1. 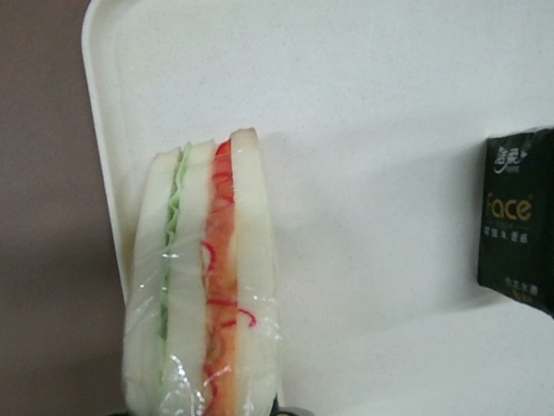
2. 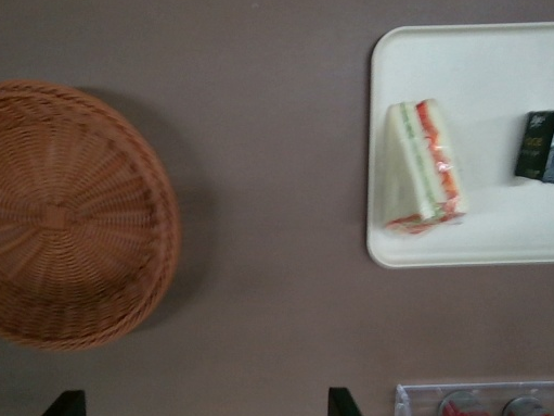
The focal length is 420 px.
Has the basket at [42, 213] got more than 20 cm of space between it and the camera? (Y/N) Y
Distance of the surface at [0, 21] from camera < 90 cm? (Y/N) Y
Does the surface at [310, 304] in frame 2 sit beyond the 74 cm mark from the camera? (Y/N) N
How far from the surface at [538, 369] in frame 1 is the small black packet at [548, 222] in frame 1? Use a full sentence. A string stretched from the small black packet at [548, 222] in frame 1 to the surface at [538, 369] in frame 1 would measure 10.5 cm.
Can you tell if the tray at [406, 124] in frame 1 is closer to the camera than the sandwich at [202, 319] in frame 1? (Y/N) N
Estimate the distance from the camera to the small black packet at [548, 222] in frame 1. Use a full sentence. The small black packet at [548, 222] in frame 1 is at a depth of 16.5 cm.
